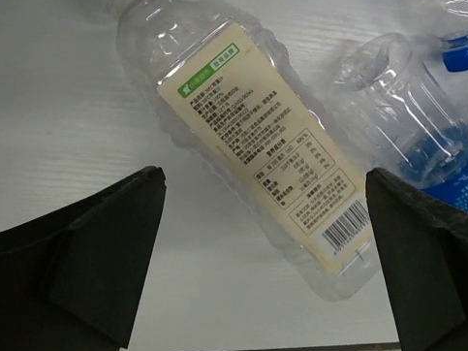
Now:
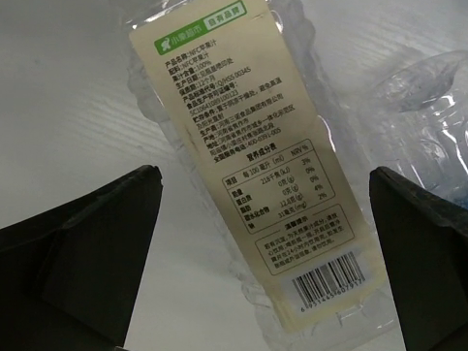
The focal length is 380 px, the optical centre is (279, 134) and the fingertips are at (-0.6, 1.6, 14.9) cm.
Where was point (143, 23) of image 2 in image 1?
[166, 78]
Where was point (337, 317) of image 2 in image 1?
[357, 254]
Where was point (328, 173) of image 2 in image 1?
[326, 148]
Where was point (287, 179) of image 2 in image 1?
[299, 162]
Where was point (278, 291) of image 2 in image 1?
[314, 245]
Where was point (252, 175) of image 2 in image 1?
[274, 166]
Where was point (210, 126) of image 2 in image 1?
[234, 139]
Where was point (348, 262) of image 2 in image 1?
[357, 208]
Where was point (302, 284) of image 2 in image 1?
[330, 234]
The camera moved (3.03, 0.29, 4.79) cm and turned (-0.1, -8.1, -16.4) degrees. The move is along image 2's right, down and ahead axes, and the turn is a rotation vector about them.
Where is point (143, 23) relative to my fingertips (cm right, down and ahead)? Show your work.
In image 1: (166, 78)
Lens distortion: small
Without the rotation = (166, 78) rotated by (0.1, 8.1, 16.4) degrees = (241, 58)
Parallax in x = 241 - 143 = 98 px
Pixels from centre = 241 - 279 = -38 px
Depth = (focal length × move right - pixels from centre × move ahead) / parallax = (380 × 3.03 - (-38) × 4.79) / 98 = (1151.4 - (-182.02)) / 98 = 1333.42 / 98 = 13.6 cm
Right of the camera = (x - centre x) × depth / focal length = (143 - 279) × 13.6 / 380 = -4.9 cm
Down from the camera = (y - centre y) × depth / focal length = (23 - 134) × 13.6 / 380 = -4.0 cm
From the fingertips = (right, down, depth) - fingertips = (-4.9, -4.0, 13.6) - (-0.6, 1.6, 14.9) = (-4.3, -5.6, -1.3) cm
If I closed now, would that point be between the fingertips? no
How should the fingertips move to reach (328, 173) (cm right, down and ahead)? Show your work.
In image 1: (326, 148)
Lens distortion: small
Without the rotation = (326, 148) rotated by (0.1, 8.1, 16.4) degrees = (375, 169)
Parallax in x = 375 - 328 = 47 px
Pixels from centre = 375 - 279 = 96 px
Depth = (focal length × move right - pixels from centre × move ahead) / parallax = (380 × 3.03 - 96 × 4.79) / 47 = (1151.4 - 459.84) / 47 = 691.56 / 47 = 14.7 cm
Right of the camera = (x - centre x) × depth / focal length = (328 - 279) × 14.7 / 380 = 1.9 cm
Down from the camera = (y - centre y) × depth / focal length = (173 - 134) × 14.7 / 380 = 1.5 cm
From the fingertips = (right, down, depth) - fingertips = (1.9, 1.5, 14.7) - (-0.6, 1.6, 14.9) = (2.5, -0.1, -0.2) cm
If I closed now, would that point be between the fingertips? maybe
